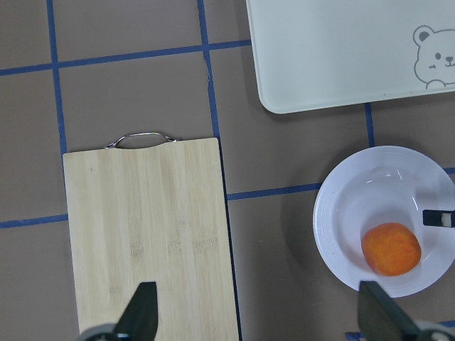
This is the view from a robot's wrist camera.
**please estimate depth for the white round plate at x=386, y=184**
Roughly 50.4 cm from the viewpoint.

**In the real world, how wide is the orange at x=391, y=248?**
roughly 7.3 cm

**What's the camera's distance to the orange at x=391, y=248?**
Estimated at 44.8 cm.

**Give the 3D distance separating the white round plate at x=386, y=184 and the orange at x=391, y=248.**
~10.3 cm

